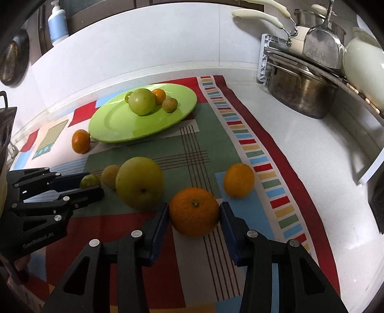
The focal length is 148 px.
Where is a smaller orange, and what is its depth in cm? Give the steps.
Position in the image: (238, 180)
Endpoints: (237, 198), (240, 162)
Apparent size = √((240 − 237)² + (198 − 162)²) = 36 px
Actual size ≈ 3.5 cm
Distance from the camera = focal length × actual size ÷ apparent size = 148 × 3.5 ÷ 36 = 14.4 cm
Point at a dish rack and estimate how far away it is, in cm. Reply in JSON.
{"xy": [263, 62], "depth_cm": 31.6}
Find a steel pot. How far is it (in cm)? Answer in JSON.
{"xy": [301, 96], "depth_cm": 24.1}
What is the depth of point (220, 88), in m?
0.325
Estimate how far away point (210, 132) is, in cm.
21.8
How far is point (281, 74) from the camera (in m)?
0.248
